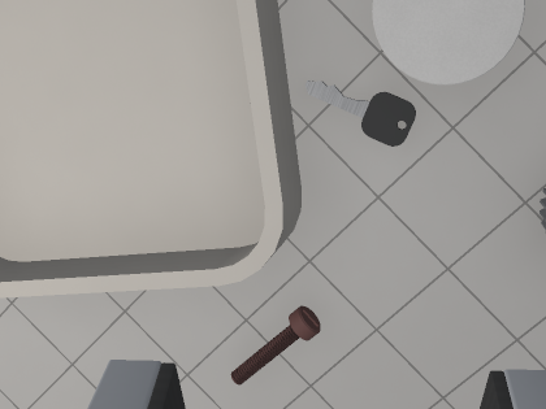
- the bolt at column 280, row 343 depth: 27.4 cm.
- end effector lateral offset to the cylinder at column 449, row 9: Right: 3.7 cm.
- forward gap from fingertips along the gripper's pointing direction to the tray at column 103, row 116: 18.6 cm.
- the tray at column 103, row 116 horizontal side vs hand: Left.
- the key at column 371, row 112 offset left or right of the fingertips: Right: 1.3 cm.
